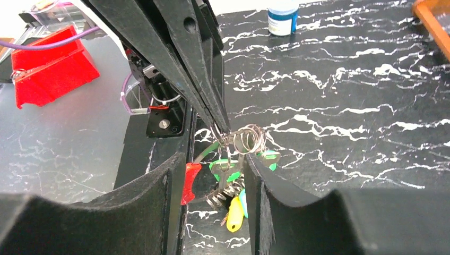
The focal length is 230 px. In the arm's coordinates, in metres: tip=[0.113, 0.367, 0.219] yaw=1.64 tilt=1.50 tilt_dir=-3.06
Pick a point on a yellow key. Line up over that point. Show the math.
Yellow key: at (235, 220)
Spot straight below the gripper: (240, 227)
Error right in the picture: about -0.006 m
Error up in the picture: about 0.007 m
Picture right, in the arm's axes = (cos(yaw), sin(yaw)) = (cos(1.64), sin(1.64)) = (-0.069, 0.998)
Picture up, in the arm's axes = (-sin(yaw), cos(yaw)) = (-0.998, -0.069)
Move = error right * picture right + error up * picture up = -0.006 * (-0.069, 0.998) + 0.007 * (-0.998, -0.069) = (-0.007, -0.006) m
Goal = tip + move = (0.113, 0.367) + (-0.007, -0.006) = (0.106, 0.361) m
Distance to move = sqrt((-0.007)^2 + (-0.006)^2) = 0.009 m
Lined up before moving (within 0.02 m)? 0.009 < 0.02, so yes
